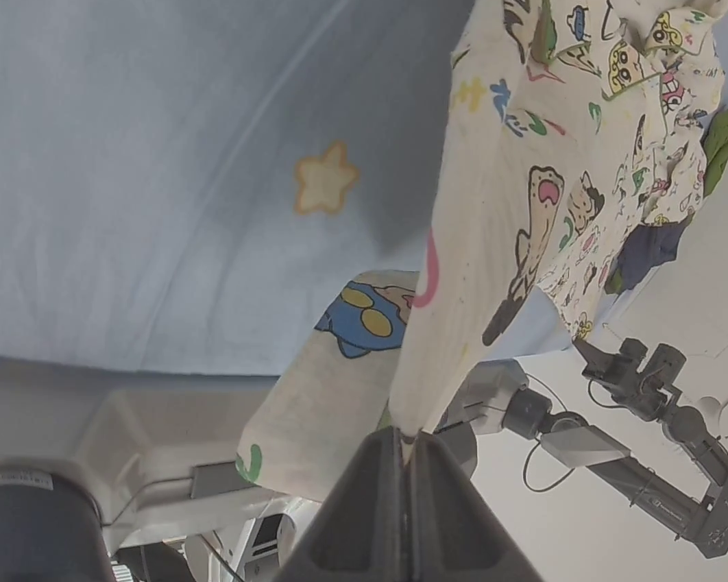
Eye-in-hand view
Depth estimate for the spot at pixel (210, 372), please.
Depth: 20.6 cm.
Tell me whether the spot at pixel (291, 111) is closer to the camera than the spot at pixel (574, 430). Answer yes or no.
yes
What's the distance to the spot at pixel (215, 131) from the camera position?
I'd estimate 12.0 cm.
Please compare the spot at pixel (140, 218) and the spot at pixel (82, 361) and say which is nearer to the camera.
The spot at pixel (140, 218) is nearer.
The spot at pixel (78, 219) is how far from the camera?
I'd estimate 11.3 cm.
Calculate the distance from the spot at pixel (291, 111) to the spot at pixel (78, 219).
I'd say 9.2 cm.
